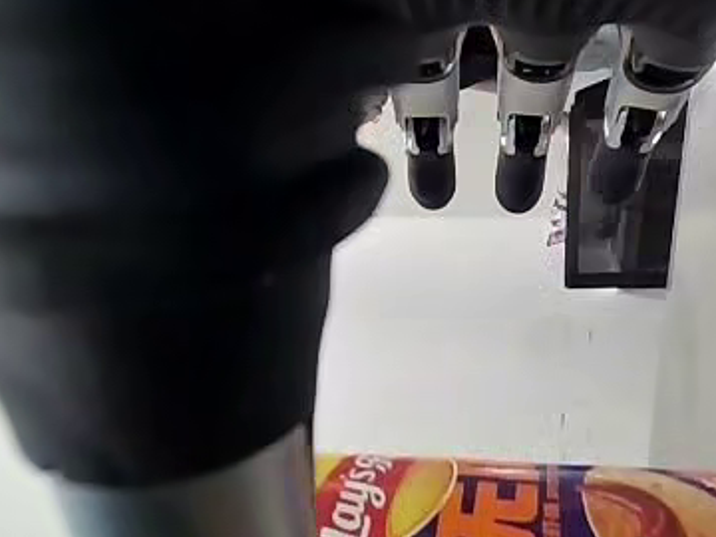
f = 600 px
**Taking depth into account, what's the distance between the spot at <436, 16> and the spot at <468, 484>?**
4.1 in

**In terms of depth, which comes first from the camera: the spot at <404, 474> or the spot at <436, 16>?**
The spot at <436, 16>

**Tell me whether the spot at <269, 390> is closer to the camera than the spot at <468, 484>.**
Yes

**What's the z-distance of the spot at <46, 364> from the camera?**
2.2 in

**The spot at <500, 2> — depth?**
2.8 in

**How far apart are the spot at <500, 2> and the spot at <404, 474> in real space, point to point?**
4.1 in

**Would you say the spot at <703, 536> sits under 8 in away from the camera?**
Yes

